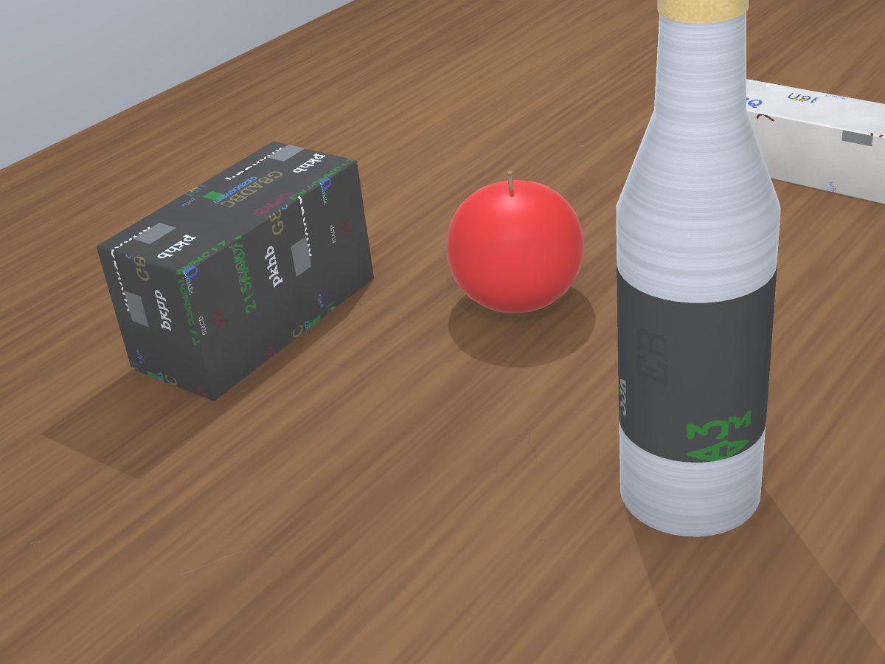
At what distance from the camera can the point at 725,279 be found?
0.431 meters

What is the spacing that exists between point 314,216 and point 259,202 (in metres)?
0.031

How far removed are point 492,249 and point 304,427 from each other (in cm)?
13.0

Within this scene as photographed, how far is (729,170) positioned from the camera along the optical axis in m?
0.418

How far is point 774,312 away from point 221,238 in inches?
11.33

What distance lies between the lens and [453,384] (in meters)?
0.605

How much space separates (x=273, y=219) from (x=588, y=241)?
198mm

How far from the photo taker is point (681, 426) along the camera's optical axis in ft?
1.539

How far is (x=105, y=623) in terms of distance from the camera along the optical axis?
0.490 metres

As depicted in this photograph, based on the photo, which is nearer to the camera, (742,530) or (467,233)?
(742,530)

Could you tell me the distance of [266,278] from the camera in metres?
0.619

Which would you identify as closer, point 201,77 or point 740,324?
point 740,324

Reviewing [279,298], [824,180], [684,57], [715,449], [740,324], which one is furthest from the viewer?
[824,180]

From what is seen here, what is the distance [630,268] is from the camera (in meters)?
0.447

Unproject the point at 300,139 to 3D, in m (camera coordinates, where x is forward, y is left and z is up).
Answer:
(0.872, 0.103, 0.139)

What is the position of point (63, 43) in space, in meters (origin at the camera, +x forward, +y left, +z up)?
(0.961, 0.302, 0.230)

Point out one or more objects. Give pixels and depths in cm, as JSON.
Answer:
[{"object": "box", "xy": [238, 266], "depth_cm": 59.9}]

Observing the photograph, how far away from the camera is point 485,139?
84.3cm
